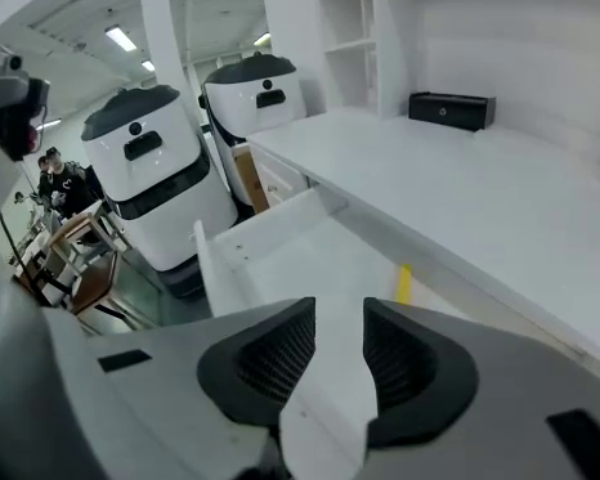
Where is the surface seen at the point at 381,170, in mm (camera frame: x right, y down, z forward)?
(126, -108, 270)

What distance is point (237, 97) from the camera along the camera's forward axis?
0.792 m

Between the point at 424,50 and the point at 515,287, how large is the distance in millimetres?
747

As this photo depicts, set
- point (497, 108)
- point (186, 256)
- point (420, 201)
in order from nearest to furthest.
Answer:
point (420, 201)
point (497, 108)
point (186, 256)

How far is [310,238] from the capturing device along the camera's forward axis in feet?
1.246

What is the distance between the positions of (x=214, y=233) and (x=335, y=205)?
820 mm

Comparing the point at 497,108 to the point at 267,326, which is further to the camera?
the point at 497,108

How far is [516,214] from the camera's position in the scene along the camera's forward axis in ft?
0.464

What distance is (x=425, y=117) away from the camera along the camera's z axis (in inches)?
16.25

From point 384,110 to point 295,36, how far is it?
40.68 inches

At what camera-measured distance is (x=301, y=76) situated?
1.034 m

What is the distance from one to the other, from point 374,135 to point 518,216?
13.83 inches

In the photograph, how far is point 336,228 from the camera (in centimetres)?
38.1

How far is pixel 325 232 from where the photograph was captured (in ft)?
1.259

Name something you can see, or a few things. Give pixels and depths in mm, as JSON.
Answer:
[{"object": "drawer", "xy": [267, 260], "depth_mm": 368}, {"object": "screwdriver", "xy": [404, 285], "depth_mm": 256}]

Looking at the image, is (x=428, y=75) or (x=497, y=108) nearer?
(x=497, y=108)

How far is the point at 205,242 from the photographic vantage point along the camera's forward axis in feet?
0.895

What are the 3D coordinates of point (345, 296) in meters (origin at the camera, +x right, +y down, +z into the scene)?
(0.064, 0.085, 0.279)
